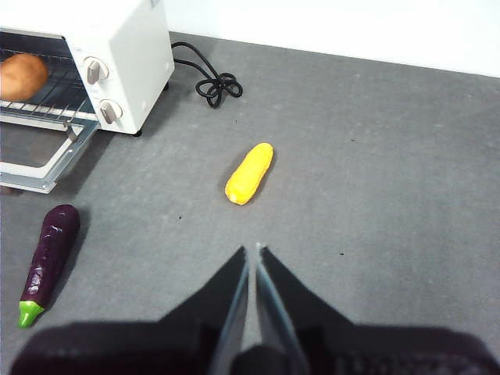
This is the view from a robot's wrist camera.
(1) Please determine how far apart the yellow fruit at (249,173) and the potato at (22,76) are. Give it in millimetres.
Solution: about 376 mm
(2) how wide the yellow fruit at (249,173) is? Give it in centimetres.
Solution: about 4.3 cm
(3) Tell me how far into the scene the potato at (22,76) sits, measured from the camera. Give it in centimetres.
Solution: about 53.7 cm
